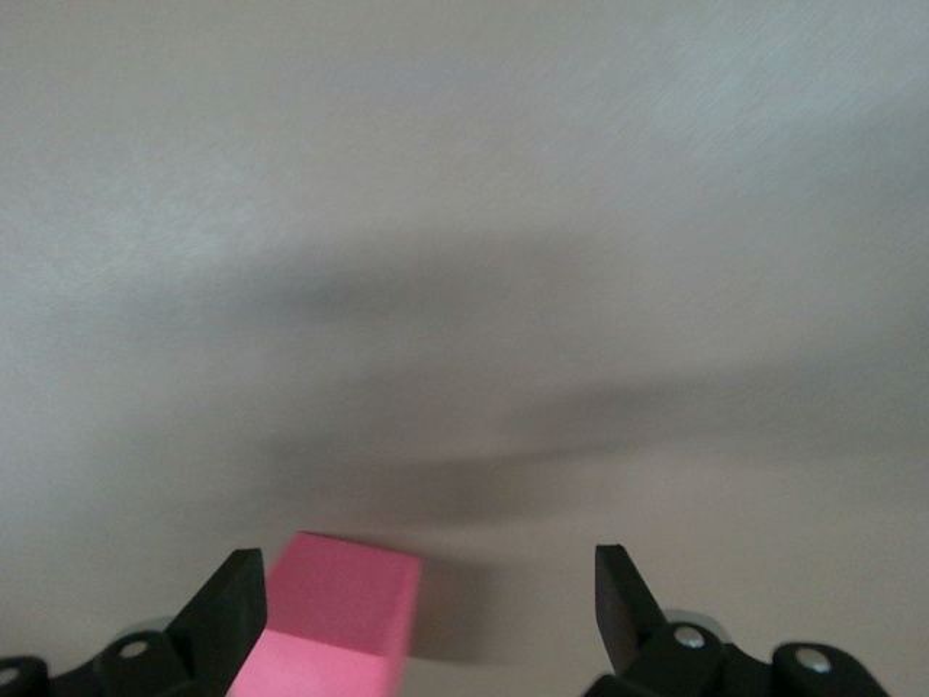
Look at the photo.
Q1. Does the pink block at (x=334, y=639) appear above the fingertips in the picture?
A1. no

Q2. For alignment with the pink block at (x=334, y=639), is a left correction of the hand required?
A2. yes

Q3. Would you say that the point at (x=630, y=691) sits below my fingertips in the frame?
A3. yes

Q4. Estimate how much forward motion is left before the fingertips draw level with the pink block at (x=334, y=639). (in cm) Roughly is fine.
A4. 4 centimetres

